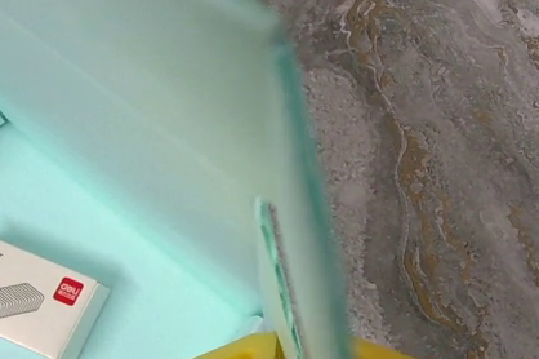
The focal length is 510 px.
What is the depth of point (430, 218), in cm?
21.6
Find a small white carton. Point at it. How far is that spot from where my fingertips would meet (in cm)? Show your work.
Where the fingertips would meet: at (293, 354), depth ≈ 9.3 cm
Small white carton: at (21, 297), depth ≈ 18.0 cm
Forward = object depth − fingertip depth = 18.0 − 9.3 = 8.7 cm
Right of the fingertips ≈ -9.7 cm
Down from the fingertips ≈ 1.3 cm
Straight-line distance = √(forward² + right² + down²) = √(8.7² + (-9.7)² + 1.3²) = 13.1 cm
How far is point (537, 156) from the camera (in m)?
0.23
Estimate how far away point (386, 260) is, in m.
0.21
